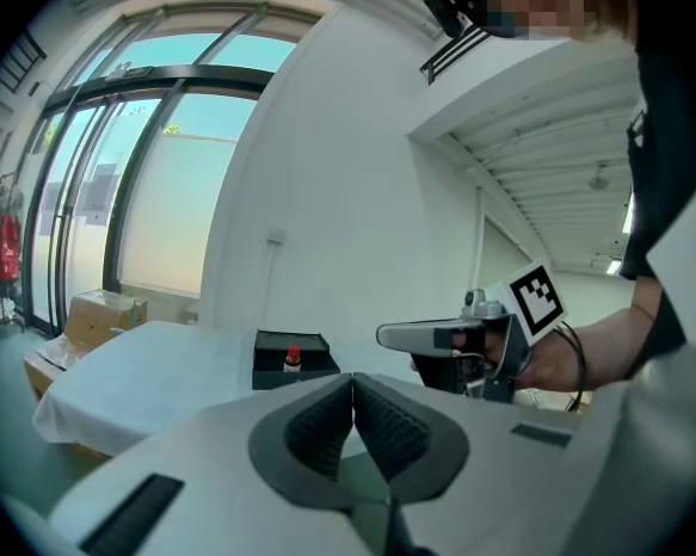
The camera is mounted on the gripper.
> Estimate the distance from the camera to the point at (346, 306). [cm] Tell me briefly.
Estimated at 121.3cm.
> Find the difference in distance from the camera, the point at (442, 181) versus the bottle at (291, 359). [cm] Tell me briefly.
Approximately 104.5cm.
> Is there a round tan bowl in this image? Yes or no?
no
